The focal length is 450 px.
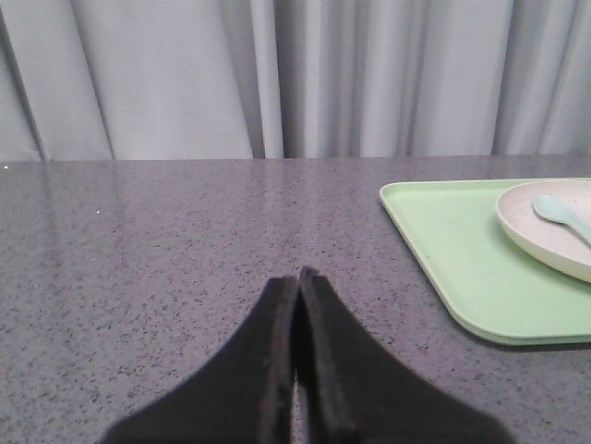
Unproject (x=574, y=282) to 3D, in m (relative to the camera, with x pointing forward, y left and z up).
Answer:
(0.357, -0.217, -0.063)

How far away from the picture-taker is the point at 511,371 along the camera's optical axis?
273 millimetres

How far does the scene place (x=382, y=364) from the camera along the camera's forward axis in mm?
76

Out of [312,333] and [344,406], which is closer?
[344,406]

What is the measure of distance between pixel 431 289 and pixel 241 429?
12.44 inches

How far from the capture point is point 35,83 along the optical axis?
58.6 centimetres

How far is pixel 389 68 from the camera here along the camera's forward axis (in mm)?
619

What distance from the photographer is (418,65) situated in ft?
2.106

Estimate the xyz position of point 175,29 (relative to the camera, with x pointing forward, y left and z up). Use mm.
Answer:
(578, 153, 218)

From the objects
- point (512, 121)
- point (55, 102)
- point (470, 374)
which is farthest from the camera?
point (512, 121)

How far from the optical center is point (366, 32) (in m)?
0.610

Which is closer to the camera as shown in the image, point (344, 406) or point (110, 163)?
point (344, 406)

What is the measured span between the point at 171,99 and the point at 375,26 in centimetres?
28.9

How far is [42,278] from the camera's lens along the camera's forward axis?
36.5cm

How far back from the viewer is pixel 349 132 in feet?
2.215

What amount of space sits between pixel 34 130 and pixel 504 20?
2.115 ft

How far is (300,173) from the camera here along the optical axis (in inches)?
23.41

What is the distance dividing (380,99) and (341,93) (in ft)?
0.189

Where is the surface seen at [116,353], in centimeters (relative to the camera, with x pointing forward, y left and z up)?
(28.7, 11.3, -9.6)

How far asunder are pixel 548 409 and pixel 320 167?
416mm

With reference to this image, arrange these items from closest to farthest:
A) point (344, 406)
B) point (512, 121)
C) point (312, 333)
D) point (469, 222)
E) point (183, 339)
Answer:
point (344, 406) < point (312, 333) < point (183, 339) < point (469, 222) < point (512, 121)

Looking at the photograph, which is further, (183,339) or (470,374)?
(183,339)

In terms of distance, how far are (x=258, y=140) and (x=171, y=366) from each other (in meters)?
0.427
